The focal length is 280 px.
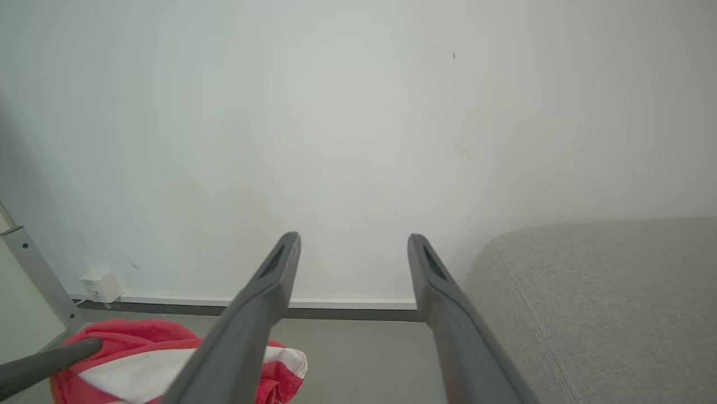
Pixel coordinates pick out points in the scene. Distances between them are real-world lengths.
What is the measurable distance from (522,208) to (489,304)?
0.275 m

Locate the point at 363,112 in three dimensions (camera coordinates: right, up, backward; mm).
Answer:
(13, 206, -503)

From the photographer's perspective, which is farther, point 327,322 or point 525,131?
point 327,322

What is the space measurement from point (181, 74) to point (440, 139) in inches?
20.30

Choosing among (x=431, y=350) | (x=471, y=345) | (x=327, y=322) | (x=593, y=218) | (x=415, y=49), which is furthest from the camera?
(x=327, y=322)

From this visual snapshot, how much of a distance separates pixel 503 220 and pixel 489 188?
0.080m

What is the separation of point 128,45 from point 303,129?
1.256 ft

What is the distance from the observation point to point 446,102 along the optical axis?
47.3cm

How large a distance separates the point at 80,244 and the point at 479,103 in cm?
112.5

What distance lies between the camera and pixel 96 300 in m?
0.815

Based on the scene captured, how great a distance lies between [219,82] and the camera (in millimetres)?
518

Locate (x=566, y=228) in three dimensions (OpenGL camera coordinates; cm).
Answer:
(30.7, -0.6, -38.7)

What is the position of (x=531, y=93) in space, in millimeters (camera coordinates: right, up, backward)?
(296, 220, -445)

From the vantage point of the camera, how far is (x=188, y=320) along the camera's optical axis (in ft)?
2.603

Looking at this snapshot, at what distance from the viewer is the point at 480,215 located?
55.7 centimetres

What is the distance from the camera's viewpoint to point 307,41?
464mm

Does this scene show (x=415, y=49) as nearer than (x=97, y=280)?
Yes

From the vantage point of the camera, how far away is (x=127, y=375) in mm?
180

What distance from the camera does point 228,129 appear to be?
0.557m

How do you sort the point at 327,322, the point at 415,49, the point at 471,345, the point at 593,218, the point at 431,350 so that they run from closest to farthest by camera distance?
the point at 471,345, the point at 415,49, the point at 593,218, the point at 431,350, the point at 327,322

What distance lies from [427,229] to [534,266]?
0.267m

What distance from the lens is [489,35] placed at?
41.9 cm

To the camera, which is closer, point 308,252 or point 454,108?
point 454,108
